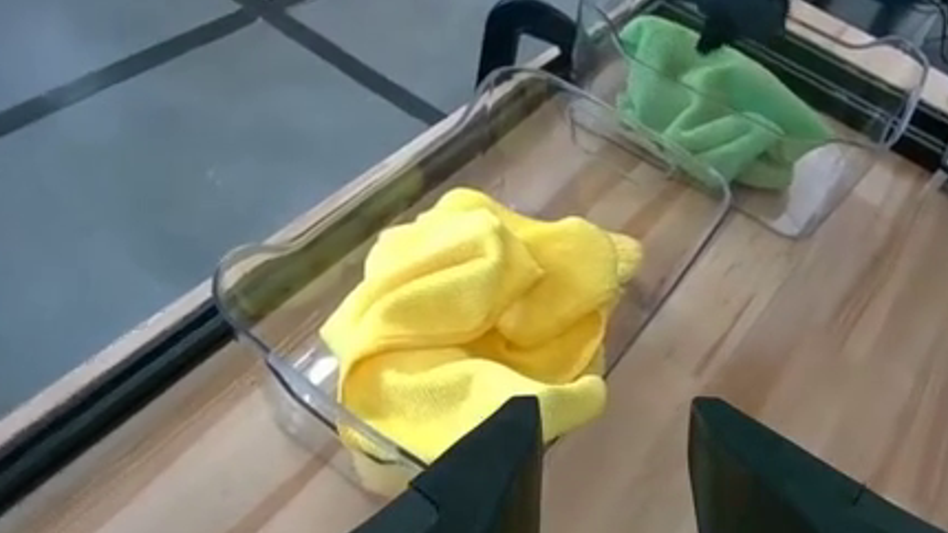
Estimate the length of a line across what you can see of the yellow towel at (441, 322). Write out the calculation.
Physical size: about 13.6 cm
Opposite edges: (345, 297), (600, 365)
Size in the image = sqrt((600 - 345)^2 + (365 - 297)^2) = 264 px
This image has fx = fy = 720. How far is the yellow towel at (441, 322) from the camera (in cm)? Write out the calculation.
Depth = focal length * physical size / size in the image = 720 * 13.6 / 264 = 37.1 cm
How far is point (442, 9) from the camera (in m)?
2.238
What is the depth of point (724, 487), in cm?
8.8
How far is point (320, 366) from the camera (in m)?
0.418
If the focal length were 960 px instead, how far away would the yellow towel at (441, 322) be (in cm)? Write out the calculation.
Depth = focal length * physical size / size in the image = 960 * 13.6 / 264 = 49.5 cm
